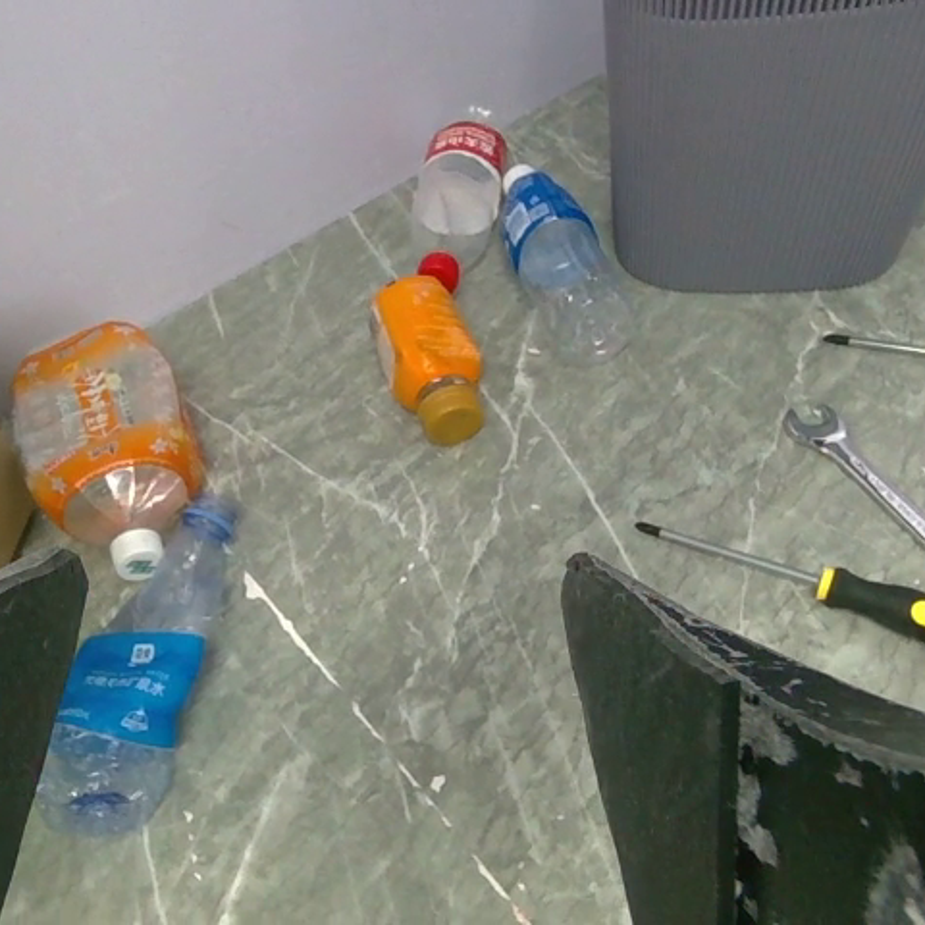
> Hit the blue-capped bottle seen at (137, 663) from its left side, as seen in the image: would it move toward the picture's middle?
yes
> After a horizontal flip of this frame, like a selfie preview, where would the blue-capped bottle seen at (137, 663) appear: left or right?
right
